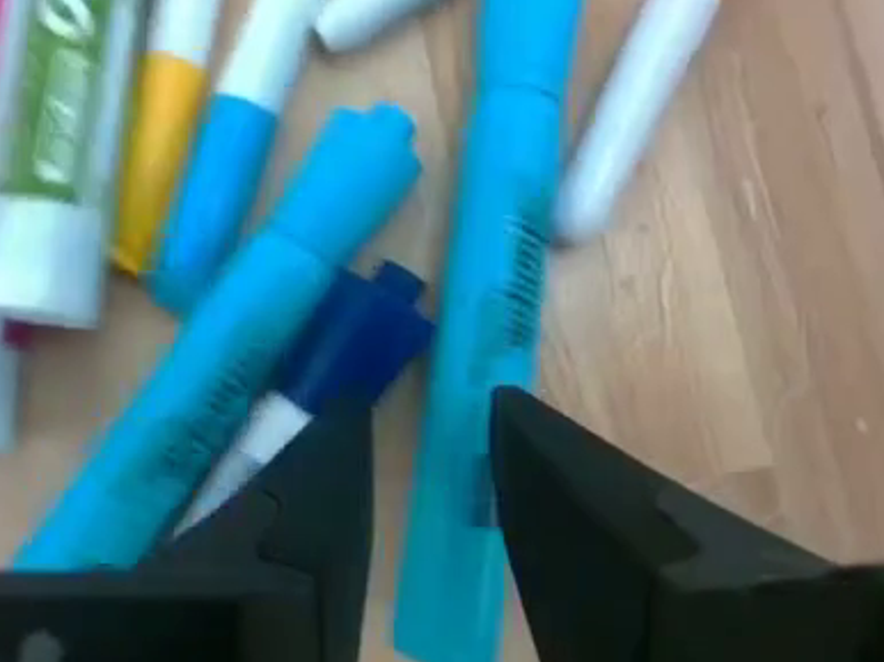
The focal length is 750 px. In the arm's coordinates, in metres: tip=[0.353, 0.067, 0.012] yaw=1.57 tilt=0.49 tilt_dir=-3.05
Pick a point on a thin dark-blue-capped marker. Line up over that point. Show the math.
Thin dark-blue-capped marker: pixel (358, 344)
Going straight down, the gripper lands at: (430, 408)
Gap right in the picture ≈ -0.011 m
Gap up in the picture ≈ 0.011 m
Picture right, in the arm's axes = (cos(yaw), sin(yaw)) = (cos(1.57), sin(1.57)) = (0.001, 1.000)
Picture up, in the arm's axes = (-sin(yaw), cos(yaw)) = (-1.000, 0.001)
Move = gap right × picture right + gap up × picture up = -0.011 × (0.001, 1.000) + 0.011 × (-1.000, 0.001) = (-0.011, -0.011) m
New position = tip + move = (0.353, 0.067) + (-0.011, -0.011) = (0.342, 0.056) m
Distance to move = √((-0.011)² + (-0.011)²) = 0.016 m
Lined up before moving (within 0.02 m)? 0.016 < 0.02, so yes
